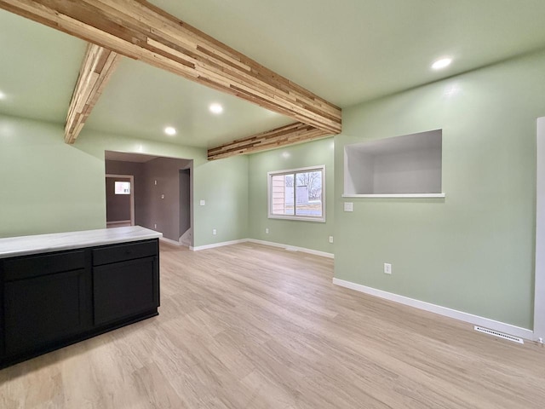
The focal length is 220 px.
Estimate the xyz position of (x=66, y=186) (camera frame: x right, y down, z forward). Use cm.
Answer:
(-350, -31, 378)

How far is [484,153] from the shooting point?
2234mm

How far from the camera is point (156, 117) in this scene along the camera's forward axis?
337 centimetres

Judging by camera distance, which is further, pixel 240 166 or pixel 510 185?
pixel 240 166

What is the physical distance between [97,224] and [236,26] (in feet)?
13.8

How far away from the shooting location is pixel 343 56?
198 centimetres

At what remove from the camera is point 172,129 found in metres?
3.99

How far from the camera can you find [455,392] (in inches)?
58.6

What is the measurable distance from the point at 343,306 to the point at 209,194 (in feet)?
14.2

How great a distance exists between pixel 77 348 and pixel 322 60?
338cm

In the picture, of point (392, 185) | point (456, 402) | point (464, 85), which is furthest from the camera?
point (392, 185)

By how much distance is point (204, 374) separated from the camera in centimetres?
165

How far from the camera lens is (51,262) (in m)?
1.87

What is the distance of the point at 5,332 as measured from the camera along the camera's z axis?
66.7 inches

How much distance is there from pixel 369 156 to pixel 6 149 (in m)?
5.56

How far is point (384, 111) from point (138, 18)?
8.81 feet

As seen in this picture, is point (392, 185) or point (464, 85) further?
point (392, 185)

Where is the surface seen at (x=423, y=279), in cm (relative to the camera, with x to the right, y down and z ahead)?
(177, 87, 260)

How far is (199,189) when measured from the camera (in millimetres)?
5688

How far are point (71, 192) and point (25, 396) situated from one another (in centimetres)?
334

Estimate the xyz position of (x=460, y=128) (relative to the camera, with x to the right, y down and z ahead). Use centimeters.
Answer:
(199, -81, 235)

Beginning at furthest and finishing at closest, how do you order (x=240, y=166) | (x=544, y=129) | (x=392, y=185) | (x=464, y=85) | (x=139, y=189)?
(x=139, y=189)
(x=240, y=166)
(x=392, y=185)
(x=464, y=85)
(x=544, y=129)

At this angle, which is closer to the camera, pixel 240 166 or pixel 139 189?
pixel 240 166
